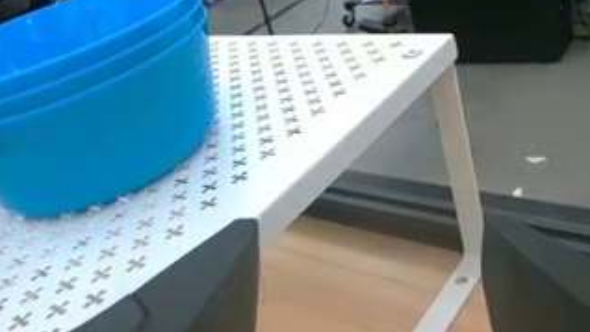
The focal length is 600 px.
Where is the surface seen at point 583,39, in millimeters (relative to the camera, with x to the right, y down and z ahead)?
(1289, -563, 2605)

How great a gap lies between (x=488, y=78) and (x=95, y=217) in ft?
8.316

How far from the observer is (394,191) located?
0.435 m

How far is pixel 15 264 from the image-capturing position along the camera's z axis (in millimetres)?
214

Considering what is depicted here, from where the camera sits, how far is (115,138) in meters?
0.214

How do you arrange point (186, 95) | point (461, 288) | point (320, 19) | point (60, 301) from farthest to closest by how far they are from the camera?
point (320, 19), point (461, 288), point (186, 95), point (60, 301)

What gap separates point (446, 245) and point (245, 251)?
0.312m

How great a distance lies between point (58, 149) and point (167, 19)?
5.8 centimetres

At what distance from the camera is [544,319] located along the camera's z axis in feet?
0.272

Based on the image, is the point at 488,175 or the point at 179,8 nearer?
the point at 179,8

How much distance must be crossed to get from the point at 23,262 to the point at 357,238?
9.96 inches

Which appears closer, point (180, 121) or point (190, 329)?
point (190, 329)

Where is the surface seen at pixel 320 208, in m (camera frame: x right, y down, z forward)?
(0.020, 0.032, 0.466)

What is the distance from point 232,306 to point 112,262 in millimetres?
124

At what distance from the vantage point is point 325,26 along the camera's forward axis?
11.662 ft

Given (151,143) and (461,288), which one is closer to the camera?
(151,143)

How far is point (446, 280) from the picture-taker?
0.353m

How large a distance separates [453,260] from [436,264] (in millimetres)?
10

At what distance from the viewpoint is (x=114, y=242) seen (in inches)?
8.16

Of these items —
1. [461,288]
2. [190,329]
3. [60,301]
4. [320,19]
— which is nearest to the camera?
[190,329]

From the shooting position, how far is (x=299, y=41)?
0.334 meters

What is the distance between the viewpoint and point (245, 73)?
1.032 ft

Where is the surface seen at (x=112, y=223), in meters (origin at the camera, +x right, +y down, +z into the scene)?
(-0.065, 0.020, 0.219)
